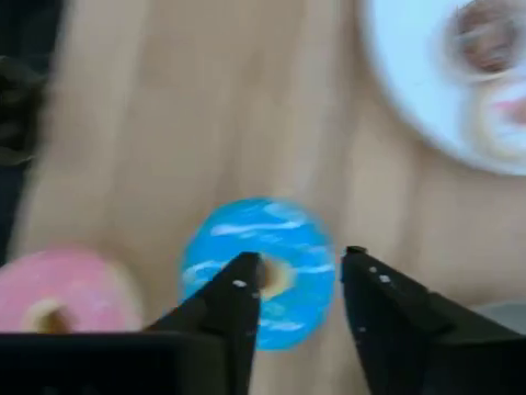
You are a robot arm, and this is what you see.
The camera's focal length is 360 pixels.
Query: If I tell a helper to swap the blue-iced donut at (298, 233) with the pink-iced donut at (52, 302), in which direction would they carry the blue-iced donut at (298, 233) across the image, left or right?
Result: left
Query: For the slowest grab of the pink-iced donut at (52, 302), should the gripper parked at the left or right edge of the picture be used?
Result: right
Query: Which of the pink-iced donut at (52, 302) or the blue-iced donut at (298, 233) would a wiper moving upward from the image's bottom border reach sooner?
Result: the pink-iced donut
